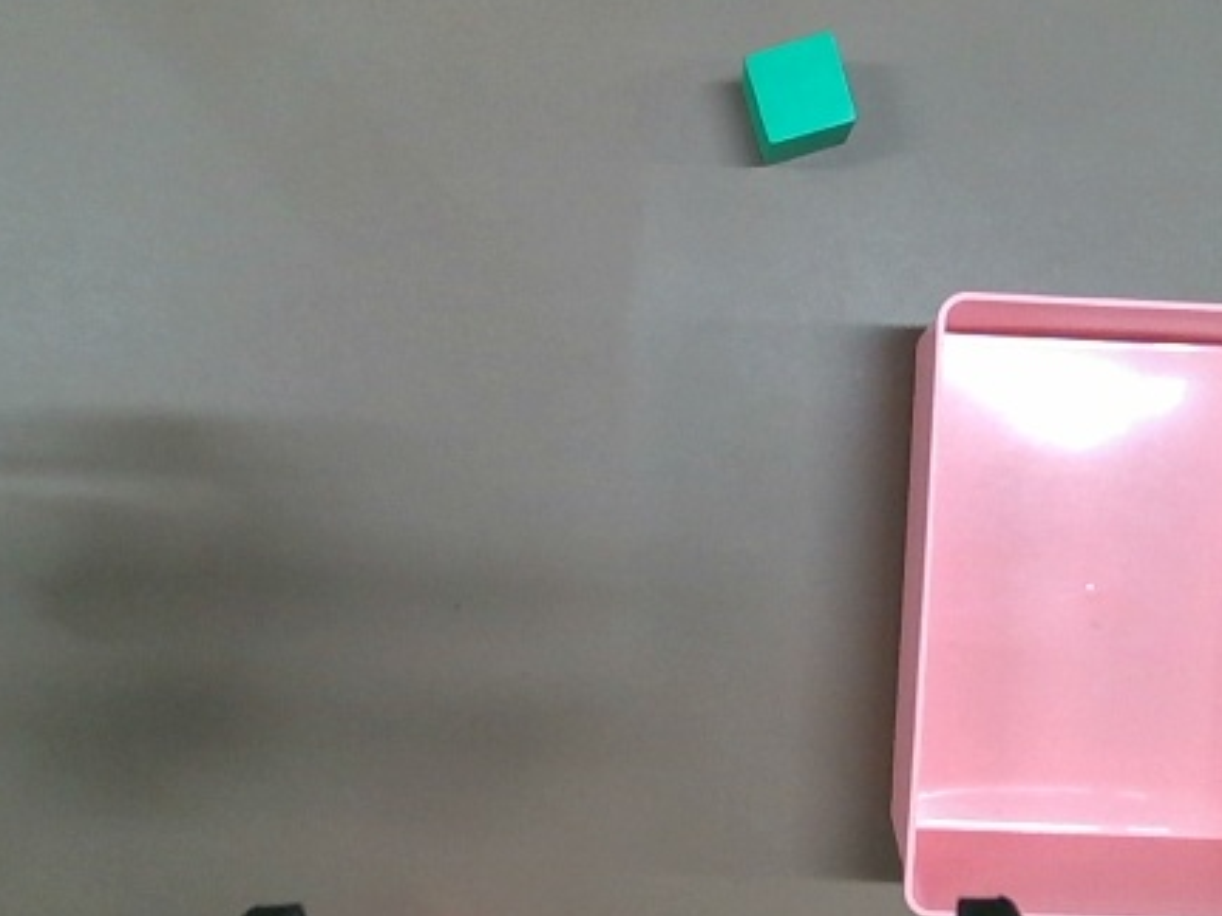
Was the camera aimed too far right to have the green cube at (798, 89) centred?
A: no
B: yes
A: no
To centre the pink bin at (1158, 492) by trimming the frame, which side should I trim, right or left?
A: left
B: right
A: left
Pushing the green cube at (798, 89) from its left side in the image, would it travel toward the middle or the edge of the photo?
A: the middle
B: the edge
B: the edge
